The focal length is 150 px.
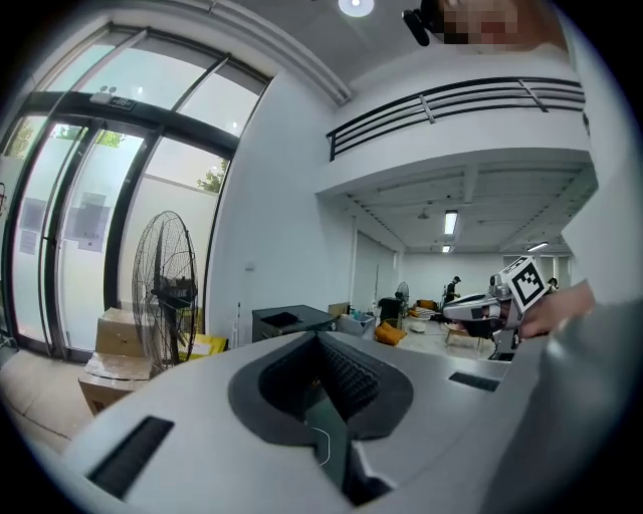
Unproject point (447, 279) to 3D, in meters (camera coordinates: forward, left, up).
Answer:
(4.827, -4.871, -0.798)

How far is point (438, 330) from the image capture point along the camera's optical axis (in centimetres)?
365.6

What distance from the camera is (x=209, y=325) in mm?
1109

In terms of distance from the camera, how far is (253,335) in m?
1.157

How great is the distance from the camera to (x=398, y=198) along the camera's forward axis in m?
2.439

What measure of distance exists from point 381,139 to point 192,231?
2.318 m

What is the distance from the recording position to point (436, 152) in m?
1.060

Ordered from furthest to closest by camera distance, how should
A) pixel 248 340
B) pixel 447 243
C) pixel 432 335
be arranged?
pixel 447 243 > pixel 432 335 > pixel 248 340

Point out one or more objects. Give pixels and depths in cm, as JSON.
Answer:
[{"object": "machine", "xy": [290, 320], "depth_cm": 106.4}]

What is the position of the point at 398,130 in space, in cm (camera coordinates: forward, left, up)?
(142.6, -96.1, 161.0)

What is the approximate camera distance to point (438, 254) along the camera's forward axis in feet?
16.982

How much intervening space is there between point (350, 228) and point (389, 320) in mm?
2186

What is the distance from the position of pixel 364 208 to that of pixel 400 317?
2.576 meters

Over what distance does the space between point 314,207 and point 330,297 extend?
4.591 ft

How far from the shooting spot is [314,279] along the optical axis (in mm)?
2099

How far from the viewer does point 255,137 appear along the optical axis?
134.9 cm

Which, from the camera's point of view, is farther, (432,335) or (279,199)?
(432,335)

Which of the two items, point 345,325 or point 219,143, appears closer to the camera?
point 219,143
